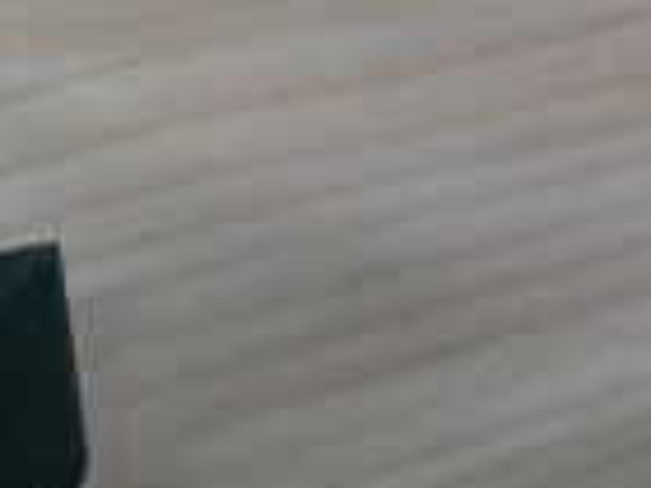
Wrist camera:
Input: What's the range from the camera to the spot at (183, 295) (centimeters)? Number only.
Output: 13.9
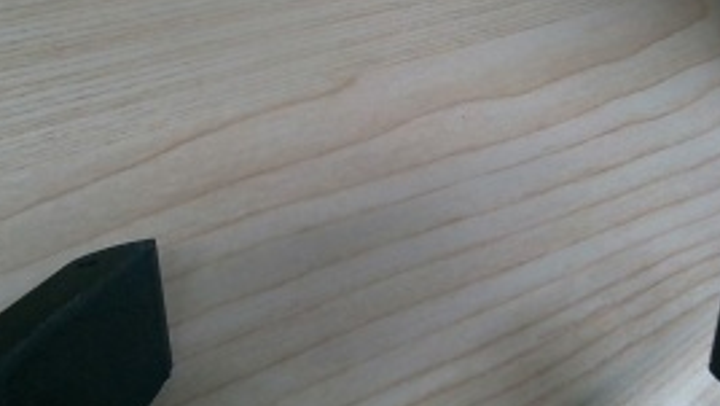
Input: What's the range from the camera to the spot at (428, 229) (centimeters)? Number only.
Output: 14.1
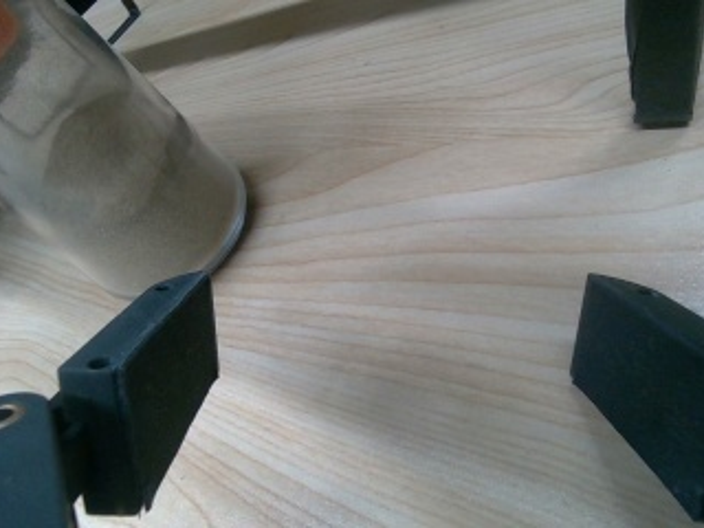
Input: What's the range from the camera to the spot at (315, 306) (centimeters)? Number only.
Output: 16.9
